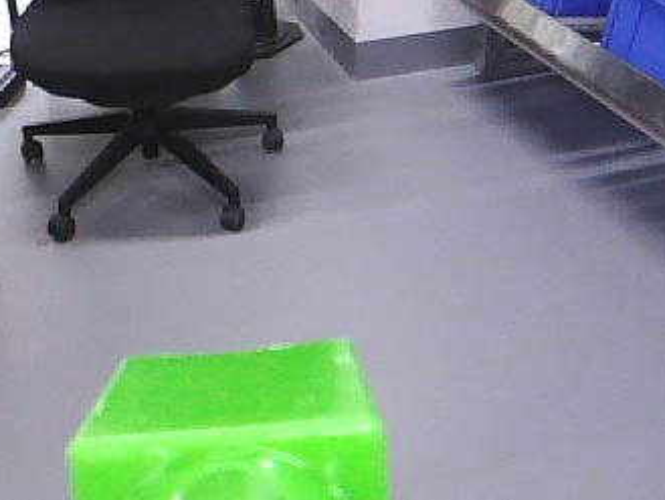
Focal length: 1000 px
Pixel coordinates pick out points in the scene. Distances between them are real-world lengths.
Measured point to point, the spot at (498, 284) and the spot at (253, 144) are 0.76 m apart.
The camera depth at the spot at (300, 308) is 1.94 m.
From the lens, the spot at (591, 426) is about 1.70 m away.
From the lens, the spot at (498, 284) is about 2.02 m away.
The camera depth at the spot at (253, 144) is 2.47 m.
Of the spot at (540, 347) and the spot at (564, 160), nearest the camera position is the spot at (540, 347).
